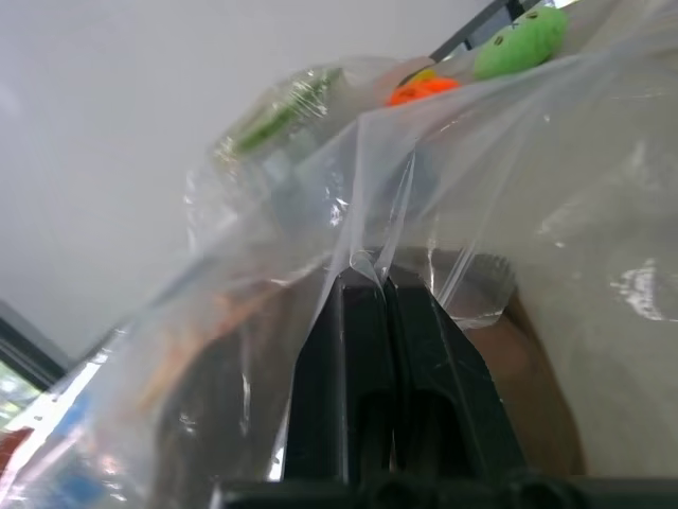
Query: How far back is the spot at (303, 129) relative to the spot at (298, 384), as seen by the camera? Roughly is fine. Answer in a sentence.
Result: Along the depth axis, the spot at (303, 129) lies beyond the spot at (298, 384) by 334 mm.
Query: what is distance of the spot at (443, 386) to the camera
Roughly is fine. Answer in a sentence.
Result: The spot at (443, 386) appears at a camera distance of 62 mm.
Query: Camera-to-spot at (303, 397) range? Roughly is fine. Answer in a sentence.
Result: The image puts the spot at (303, 397) at a depth of 62 mm.
Query: depth of the spot at (316, 100) relative to the spot at (405, 390), how much more
Roughly is fine. Answer in a sentence.
Result: Behind the spot at (405, 390), at a greater camera distance, sits the spot at (316, 100), by 351 mm.
Query: I'd like the distance from the camera to the spot at (284, 109). Roughly is fine. Answer in a sentence.
Result: Relative to the camera, the spot at (284, 109) sits at a depth of 401 mm.
